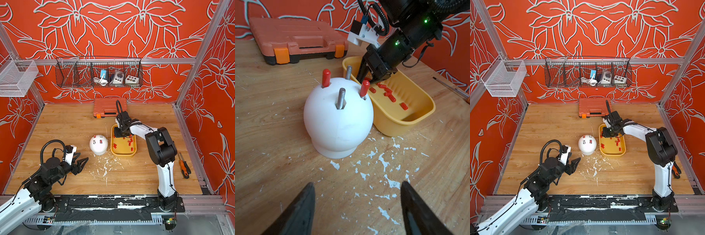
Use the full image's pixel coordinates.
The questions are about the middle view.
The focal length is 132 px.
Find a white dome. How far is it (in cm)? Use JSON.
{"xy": [338, 122], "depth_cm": 17.7}
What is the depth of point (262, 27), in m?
0.379
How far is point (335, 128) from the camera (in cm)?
17.8
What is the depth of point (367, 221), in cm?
19.3
